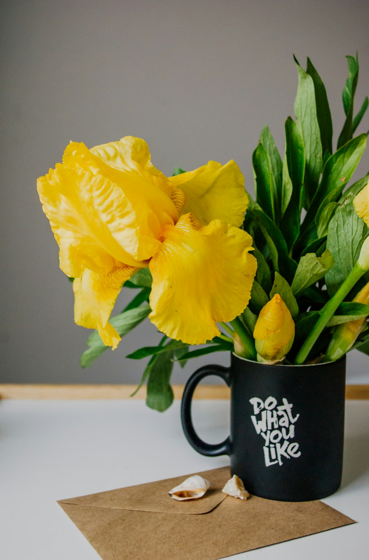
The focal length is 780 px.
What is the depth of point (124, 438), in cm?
67.6
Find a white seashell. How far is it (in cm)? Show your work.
Pixel: (190, 488)
Edges: (170, 495), (209, 482)
Apparent size = sqrt((209 - 170)^2 + (495 - 482)^2) = 41 px
Real size: about 3.0 cm
Distance from the camera = focal length * real size / apparent size = 780 * 3.0 / 41 = 57.1 cm
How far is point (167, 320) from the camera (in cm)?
46.2
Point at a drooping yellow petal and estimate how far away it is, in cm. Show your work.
Pixel: (200, 279)
Edges: (176, 339), (224, 223)
Apparent size = sqrt((224 - 176)^2 + (339 - 223)^2) = 126 px
Real size: about 7.6 cm
Distance from the camera = focal length * real size / apparent size = 780 * 7.6 / 126 = 47.0 cm
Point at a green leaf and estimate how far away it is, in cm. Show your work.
Pixel: (309, 130)
Edges: (295, 59), (312, 197)
Apparent size = sqrt((312 - 295)^2 + (197 - 59)^2) = 139 px
Real size: about 10.2 cm
Distance from the camera = focal length * real size / apparent size = 780 * 10.2 / 139 = 57.2 cm
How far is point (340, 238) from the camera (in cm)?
51.7
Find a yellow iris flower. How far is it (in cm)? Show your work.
Pixel: (150, 235)
Edges: (46, 175), (249, 297)
Apparent size = sqrt((249 - 46)^2 + (297 - 175)^2) = 237 px
Real size: about 14.5 cm
Distance from the camera = focal length * real size / apparent size = 780 * 14.5 / 237 = 47.7 cm
